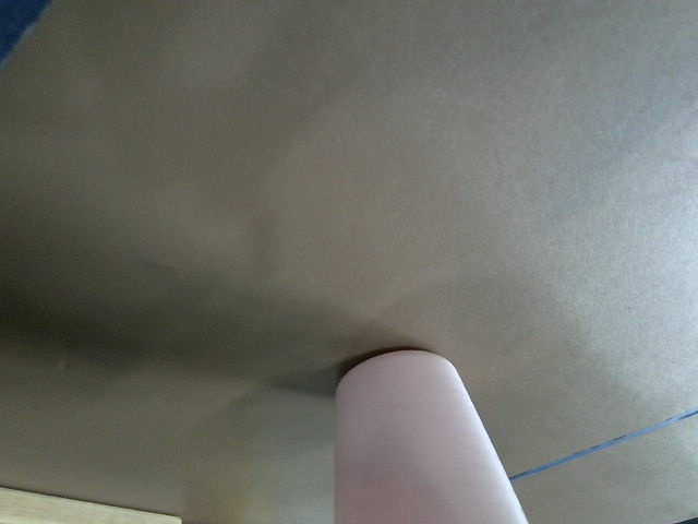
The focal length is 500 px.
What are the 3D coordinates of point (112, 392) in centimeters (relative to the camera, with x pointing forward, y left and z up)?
(21.5, 10.1, -5.6)

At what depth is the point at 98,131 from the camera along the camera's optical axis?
124mm

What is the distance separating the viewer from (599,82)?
0.133 m

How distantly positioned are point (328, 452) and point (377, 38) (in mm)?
246

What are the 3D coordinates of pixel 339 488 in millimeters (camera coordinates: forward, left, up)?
(190, 4, -86)

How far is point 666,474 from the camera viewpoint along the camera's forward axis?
44.8 cm

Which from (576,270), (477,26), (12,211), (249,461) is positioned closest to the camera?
(477,26)

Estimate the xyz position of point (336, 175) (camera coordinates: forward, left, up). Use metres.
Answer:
(0.144, 0.004, 0.024)

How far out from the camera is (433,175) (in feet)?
0.491

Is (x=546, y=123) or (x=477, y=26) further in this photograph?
(x=546, y=123)

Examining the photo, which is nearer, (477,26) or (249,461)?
(477,26)

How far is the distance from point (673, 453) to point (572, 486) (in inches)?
3.33

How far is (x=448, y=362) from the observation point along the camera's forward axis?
0.747 feet

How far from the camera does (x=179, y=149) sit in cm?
13.1

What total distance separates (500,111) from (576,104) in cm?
2.1

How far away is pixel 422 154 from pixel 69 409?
18.9 centimetres

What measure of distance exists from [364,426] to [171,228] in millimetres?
104

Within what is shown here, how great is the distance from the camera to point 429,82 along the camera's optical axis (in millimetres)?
126

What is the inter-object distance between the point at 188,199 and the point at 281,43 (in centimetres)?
5.3

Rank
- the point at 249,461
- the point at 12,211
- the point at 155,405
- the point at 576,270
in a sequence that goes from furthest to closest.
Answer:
the point at 249,461, the point at 155,405, the point at 576,270, the point at 12,211

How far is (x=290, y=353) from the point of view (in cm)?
21.2

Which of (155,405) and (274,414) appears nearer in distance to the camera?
(155,405)

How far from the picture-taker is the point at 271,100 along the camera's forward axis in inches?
4.88
